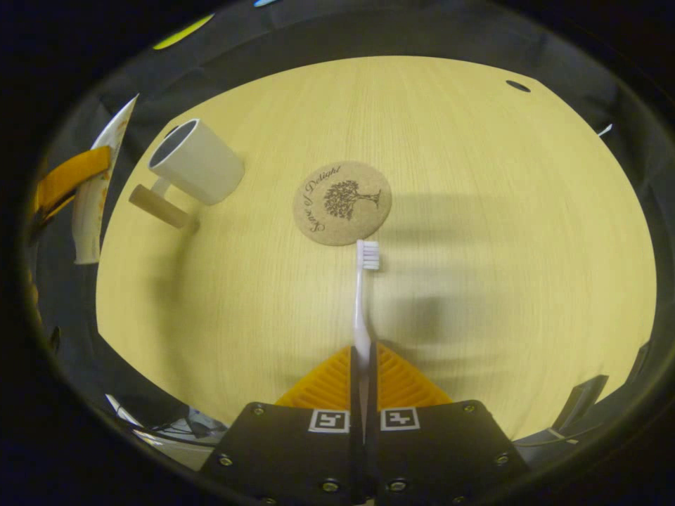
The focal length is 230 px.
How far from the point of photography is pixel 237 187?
10.10 inches

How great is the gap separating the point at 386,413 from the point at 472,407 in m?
0.036

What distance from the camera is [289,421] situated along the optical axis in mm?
63

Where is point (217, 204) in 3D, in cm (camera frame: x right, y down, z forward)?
(-15.7, -7.1, 25.7)

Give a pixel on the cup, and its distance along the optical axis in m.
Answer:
(197, 160), 0.184 m

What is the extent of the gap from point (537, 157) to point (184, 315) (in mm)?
483

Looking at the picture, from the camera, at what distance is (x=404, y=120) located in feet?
0.740

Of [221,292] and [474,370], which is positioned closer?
[474,370]

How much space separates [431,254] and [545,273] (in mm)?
116

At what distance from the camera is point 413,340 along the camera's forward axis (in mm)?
158

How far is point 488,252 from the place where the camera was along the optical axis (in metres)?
0.160

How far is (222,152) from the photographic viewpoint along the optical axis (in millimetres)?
216

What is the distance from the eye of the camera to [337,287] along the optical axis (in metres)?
0.186

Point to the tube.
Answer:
(96, 190)

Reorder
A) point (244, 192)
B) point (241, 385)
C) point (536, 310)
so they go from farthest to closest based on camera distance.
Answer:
point (244, 192) > point (241, 385) > point (536, 310)

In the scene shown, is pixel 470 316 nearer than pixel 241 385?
Yes

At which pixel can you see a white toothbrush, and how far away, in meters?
(362, 330), 0.150 meters

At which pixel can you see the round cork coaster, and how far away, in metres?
(342, 202), 0.205 metres

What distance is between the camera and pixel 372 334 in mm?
168

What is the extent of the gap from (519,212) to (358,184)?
0.163 meters

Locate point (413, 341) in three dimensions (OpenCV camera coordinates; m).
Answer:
(0.059, 0.079, 0.158)
